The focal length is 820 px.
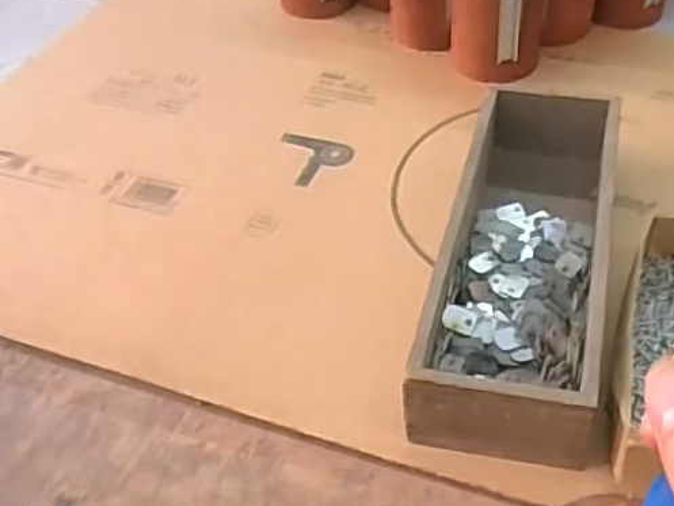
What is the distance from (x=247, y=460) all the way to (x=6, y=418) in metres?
0.155

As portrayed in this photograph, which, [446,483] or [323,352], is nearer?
[446,483]

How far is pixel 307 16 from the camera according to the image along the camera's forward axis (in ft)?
2.660

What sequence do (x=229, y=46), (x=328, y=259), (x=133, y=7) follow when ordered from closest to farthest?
(x=328, y=259), (x=229, y=46), (x=133, y=7)

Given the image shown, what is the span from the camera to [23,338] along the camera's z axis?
0.546 meters

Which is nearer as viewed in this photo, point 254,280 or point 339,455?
point 339,455

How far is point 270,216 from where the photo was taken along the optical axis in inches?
24.41

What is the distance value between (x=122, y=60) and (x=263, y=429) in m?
0.431

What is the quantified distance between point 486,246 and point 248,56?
337mm

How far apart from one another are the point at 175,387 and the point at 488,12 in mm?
395

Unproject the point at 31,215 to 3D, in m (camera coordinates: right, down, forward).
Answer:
(-0.226, -0.028, 0.638)

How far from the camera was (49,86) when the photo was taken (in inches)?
30.02

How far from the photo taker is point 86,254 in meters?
0.601

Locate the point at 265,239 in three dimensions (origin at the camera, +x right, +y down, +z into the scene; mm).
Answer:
(-51, -10, 604)

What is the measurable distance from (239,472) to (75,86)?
426 millimetres

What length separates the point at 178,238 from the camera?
0.608 metres

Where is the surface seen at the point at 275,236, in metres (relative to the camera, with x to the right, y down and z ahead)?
(-0.044, -0.012, 0.605)

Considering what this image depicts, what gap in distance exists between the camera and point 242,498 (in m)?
0.472

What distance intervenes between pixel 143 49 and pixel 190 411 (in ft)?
1.351

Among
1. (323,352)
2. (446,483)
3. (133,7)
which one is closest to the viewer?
(446,483)

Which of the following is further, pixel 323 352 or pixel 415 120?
pixel 415 120

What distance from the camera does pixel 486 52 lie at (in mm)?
701

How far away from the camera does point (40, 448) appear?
1.668 ft
